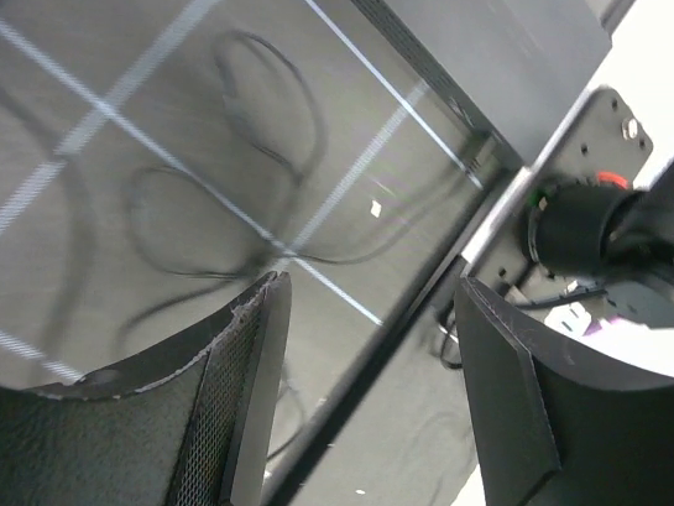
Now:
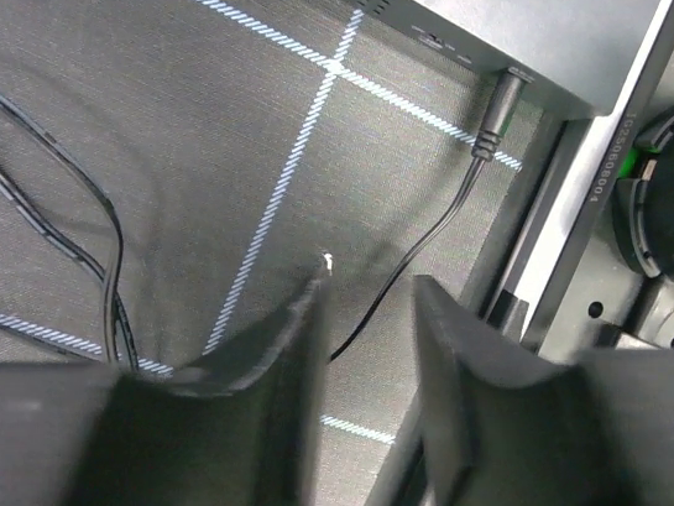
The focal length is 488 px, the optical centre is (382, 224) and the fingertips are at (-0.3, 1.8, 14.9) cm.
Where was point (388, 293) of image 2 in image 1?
[400, 234]
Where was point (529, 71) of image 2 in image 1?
[501, 137]
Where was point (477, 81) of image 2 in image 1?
[471, 135]
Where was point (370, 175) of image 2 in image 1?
[408, 166]
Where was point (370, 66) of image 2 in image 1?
[422, 110]
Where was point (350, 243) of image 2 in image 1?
[388, 199]
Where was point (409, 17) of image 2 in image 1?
[452, 93]
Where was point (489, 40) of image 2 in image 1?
[487, 116]
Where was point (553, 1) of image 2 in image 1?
[518, 106]
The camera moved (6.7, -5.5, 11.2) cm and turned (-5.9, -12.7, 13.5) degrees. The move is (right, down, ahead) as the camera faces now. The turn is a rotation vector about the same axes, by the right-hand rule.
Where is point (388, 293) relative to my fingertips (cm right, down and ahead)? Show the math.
Match in image 1: (400, 234)
Lens distortion: small
Corrected for the turn = (400, 234) rotated by (5.9, 12.7, -13.5) degrees = (506, 166)
Parallax in y = 166 − 293 = -127 px
Pixels from centre = 166 − 224 = -58 px
Depth = (focal length × move down − pixels from centre × move ahead) ÷ parallax = (488 × (-5.5) − (-58) × 11.2) ÷ (-127) = (-2684 − (-649.6)) ÷ (-127) = -2034.4 ÷ (-127) = 16.0 cm
Right of the camera = (x − centre x) × depth ÷ focal length = (388 − 382) × 16.0 ÷ 488 = 0.2 cm
Down from the camera = (y − centre y) × depth ÷ focal length = (293 − 224) × 16.0 ÷ 488 = 2.3 cm
From the fingertips = (right, down, depth) − fingertips = (0.2, 2.3, 16.0) − (-0.3, 1.8, 14.9) = (0.5, 0.5, 1.1) cm
Would closing now pinch that exact spot? maybe
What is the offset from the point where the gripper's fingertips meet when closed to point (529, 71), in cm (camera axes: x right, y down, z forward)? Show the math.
Match in image 1: (501, 137)
Lens distortion: small
Corrected for the turn = (501, 137) rotated by (5.9, 12.7, -13.5) degrees = (595, 33)
Parallax in x = 595 − 529 = 66 px
Pixels from centre = 595 − 382 = 213 px
Depth = (focal length × move right − pixels from centre × move ahead) ÷ parallax = (488 × 6.7 − 213 × 11.2) ÷ 66 = (3269.6 − 2385.6) ÷ 66 = 884 ÷ 66 = 13.4 cm
Right of the camera = (x − centre x) × depth ÷ focal length = (529 − 382) × 13.4 ÷ 488 = 4.0 cm
Down from the camera = (y − centre y) × depth ÷ focal length = (71 − 224) × 13.4 ÷ 488 = -4.2 cm
From the fingertips = (right, down, depth) − fingertips = (4.0, -4.2, 13.4) − (-0.3, 1.8, 14.9) = (4.3, -6.0, -1.5) cm
Would closing now pinch that exact spot? no
